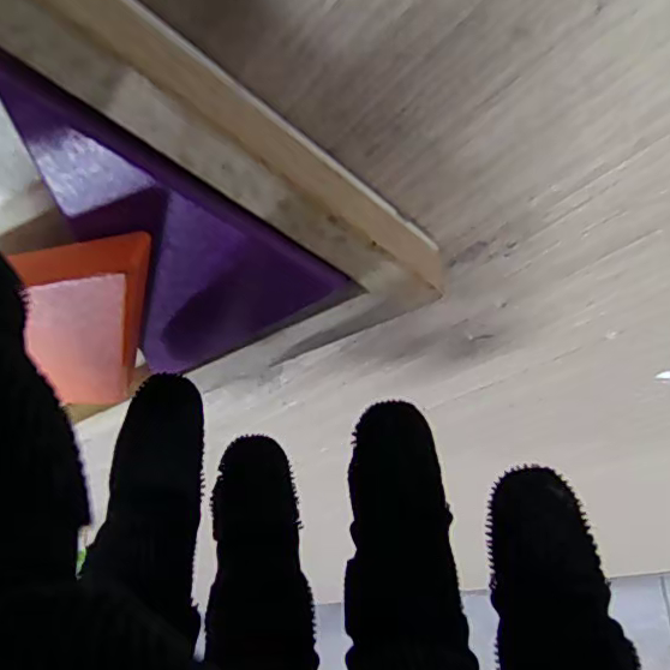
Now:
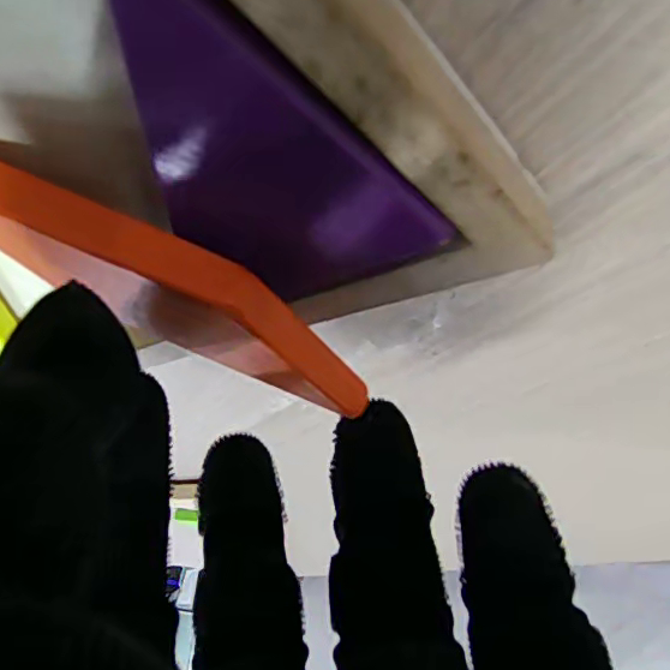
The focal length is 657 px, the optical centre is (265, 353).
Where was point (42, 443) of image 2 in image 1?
on the gripper
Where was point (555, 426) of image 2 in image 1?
hidden
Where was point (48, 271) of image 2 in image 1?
out of view
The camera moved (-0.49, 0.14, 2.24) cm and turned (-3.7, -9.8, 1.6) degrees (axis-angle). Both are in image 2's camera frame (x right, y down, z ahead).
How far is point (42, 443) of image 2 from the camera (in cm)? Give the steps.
Match in image 1: it moves with the camera, so can't triangulate
Depth by eye: about 6.5 cm
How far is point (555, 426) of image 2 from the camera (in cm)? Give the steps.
Match in image 1: hidden, so can't triangulate
Depth by eye: about 20.9 cm
